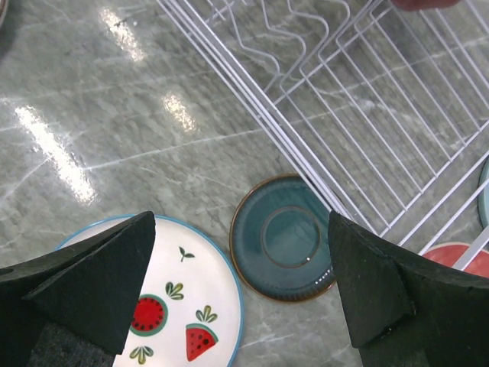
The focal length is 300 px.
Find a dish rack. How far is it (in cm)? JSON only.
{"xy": [369, 92], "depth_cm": 37.0}
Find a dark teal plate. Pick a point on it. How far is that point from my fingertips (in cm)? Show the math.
Where the fingertips would meet: pixel (239, 219), depth ≈ 14.9 cm
Dark teal plate: pixel (279, 227), depth ≈ 33.5 cm
Ahead = object depth - fingertip depth = 33.5 - 14.9 = 18.6 cm
Right of the fingertips ≈ 3.8 cm
Down from the fingertips ≈ 3.2 cm
Distance = √(ahead² + right² + down²) = √(18.6² + 3.8² + 3.2²) = 19.3 cm
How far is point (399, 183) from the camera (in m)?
0.372
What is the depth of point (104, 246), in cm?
9.8
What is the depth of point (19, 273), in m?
0.073
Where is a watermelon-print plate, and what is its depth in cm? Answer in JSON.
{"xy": [187, 321], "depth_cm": 30.9}
